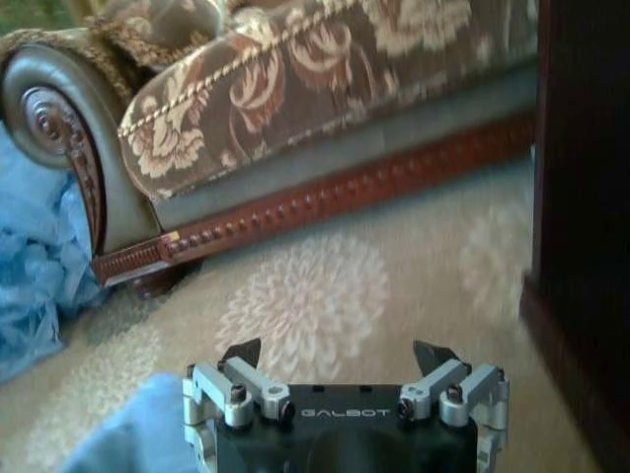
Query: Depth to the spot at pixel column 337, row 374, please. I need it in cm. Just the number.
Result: 62.0
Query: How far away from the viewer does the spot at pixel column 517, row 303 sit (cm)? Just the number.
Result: 59.2
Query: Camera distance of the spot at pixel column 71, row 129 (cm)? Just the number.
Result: 84.7
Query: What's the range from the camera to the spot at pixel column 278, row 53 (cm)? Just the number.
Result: 69.3
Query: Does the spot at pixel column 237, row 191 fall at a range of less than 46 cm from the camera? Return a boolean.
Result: False
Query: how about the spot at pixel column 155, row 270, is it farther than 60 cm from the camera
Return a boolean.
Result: True
